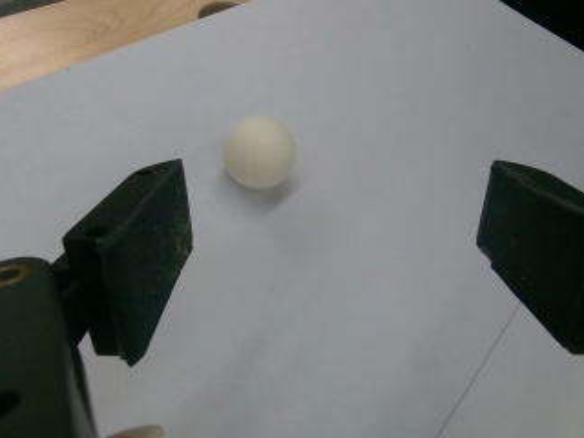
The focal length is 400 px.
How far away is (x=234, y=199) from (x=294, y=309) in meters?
0.071

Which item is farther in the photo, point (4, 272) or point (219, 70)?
point (219, 70)

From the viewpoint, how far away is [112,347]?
0.262 feet

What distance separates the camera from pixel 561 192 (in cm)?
8.2

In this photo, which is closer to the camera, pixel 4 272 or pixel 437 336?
pixel 4 272

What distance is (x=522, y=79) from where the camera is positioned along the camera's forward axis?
34.0cm

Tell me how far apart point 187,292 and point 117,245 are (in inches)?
4.90

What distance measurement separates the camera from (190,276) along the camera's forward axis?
197 mm

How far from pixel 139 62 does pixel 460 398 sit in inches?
11.09

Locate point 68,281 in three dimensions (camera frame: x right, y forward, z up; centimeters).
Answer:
(-4.1, 7.5, -1.2)

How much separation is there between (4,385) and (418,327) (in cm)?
18.3

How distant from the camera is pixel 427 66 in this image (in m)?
0.326

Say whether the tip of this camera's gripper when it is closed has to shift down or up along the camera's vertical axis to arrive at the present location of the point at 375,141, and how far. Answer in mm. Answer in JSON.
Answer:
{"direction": "up", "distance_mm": 48}

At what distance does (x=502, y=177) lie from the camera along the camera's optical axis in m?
0.095

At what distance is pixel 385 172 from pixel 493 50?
208mm

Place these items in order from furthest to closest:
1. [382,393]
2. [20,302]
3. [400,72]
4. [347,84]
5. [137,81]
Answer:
[400,72]
[347,84]
[137,81]
[382,393]
[20,302]

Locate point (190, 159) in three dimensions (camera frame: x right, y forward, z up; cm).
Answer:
(-5.9, 23.6, 3.5)

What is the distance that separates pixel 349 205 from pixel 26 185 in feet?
0.573

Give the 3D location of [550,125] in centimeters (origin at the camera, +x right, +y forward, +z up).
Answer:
(21.0, 31.1, 7.7)

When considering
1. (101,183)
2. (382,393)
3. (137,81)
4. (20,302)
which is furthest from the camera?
(137,81)

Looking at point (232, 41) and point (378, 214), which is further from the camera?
point (232, 41)

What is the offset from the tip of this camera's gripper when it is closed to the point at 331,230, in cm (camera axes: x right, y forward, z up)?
(1.3, 11.6, -1.1)

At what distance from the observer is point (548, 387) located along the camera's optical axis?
0.629 ft

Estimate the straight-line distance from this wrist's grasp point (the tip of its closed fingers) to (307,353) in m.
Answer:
0.102

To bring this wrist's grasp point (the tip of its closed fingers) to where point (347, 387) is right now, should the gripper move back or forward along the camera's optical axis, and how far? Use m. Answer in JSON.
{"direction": "forward", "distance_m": 0.071}

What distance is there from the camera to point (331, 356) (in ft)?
0.607

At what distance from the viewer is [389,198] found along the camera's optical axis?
0.796 ft
